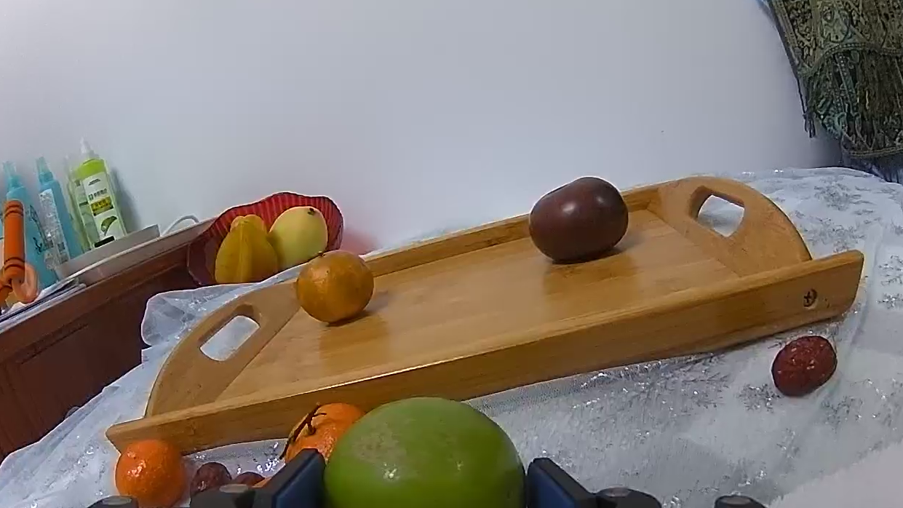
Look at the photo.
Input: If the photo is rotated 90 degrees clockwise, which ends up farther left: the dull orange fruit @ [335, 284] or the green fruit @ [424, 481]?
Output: the green fruit
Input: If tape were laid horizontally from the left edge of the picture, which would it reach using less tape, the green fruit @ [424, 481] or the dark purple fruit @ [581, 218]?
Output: the green fruit
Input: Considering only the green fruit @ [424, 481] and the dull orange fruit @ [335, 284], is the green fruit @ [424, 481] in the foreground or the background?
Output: the foreground
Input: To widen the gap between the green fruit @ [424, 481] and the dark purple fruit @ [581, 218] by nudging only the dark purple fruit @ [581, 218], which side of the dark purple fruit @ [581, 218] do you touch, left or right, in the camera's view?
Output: left
